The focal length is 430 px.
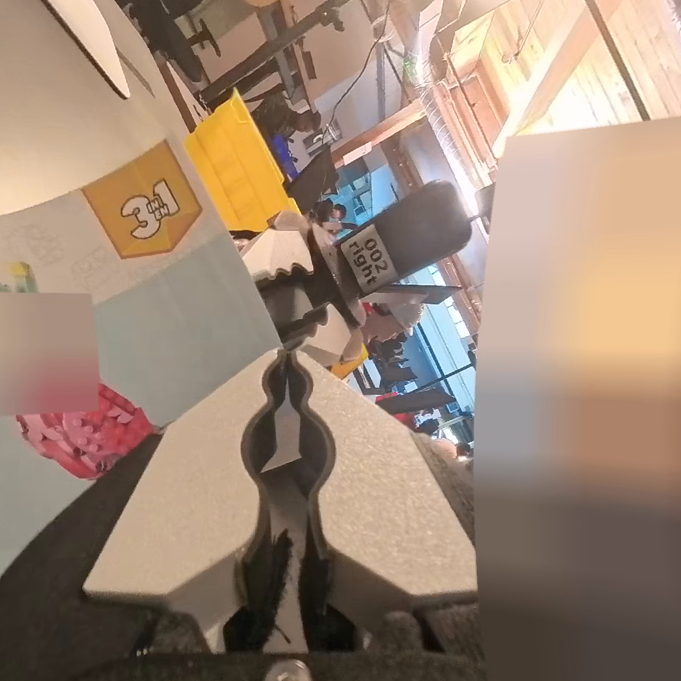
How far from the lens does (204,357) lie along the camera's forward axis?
0.538ft

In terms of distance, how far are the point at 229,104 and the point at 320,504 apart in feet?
1.422

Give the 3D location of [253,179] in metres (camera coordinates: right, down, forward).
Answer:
(-0.085, -0.147, 0.418)

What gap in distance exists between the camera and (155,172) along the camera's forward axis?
160 millimetres

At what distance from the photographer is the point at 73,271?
0.158m

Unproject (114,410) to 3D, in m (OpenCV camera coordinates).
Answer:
(-0.087, 0.027, 0.152)

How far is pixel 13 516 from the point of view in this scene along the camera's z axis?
109 millimetres

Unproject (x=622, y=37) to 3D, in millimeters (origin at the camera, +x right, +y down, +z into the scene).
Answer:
(2133, -2287, 3944)

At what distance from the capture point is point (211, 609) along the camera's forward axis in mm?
61

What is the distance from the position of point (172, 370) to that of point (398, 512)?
0.116 m

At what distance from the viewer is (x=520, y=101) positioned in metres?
4.877

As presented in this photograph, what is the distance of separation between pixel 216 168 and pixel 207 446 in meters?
0.394

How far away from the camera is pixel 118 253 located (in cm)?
16.0

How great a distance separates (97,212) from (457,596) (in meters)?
0.170

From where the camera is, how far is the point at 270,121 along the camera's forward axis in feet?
13.413

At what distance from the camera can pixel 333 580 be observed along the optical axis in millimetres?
67
